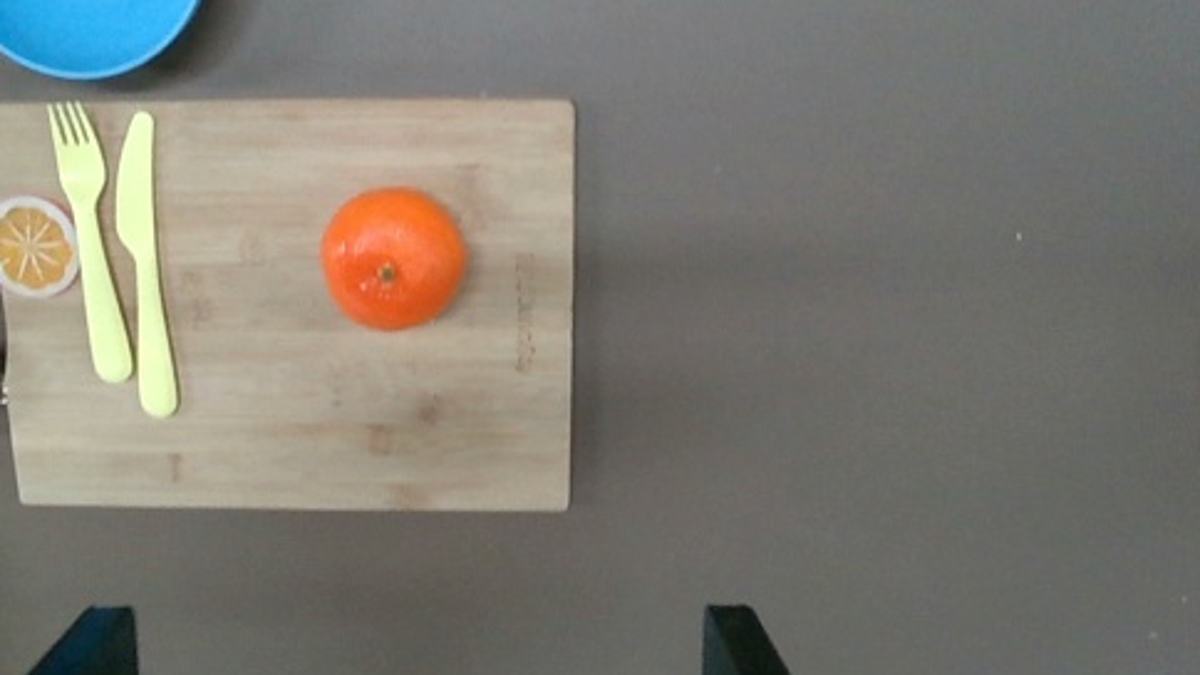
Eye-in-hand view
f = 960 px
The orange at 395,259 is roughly 7.1 centimeters across.
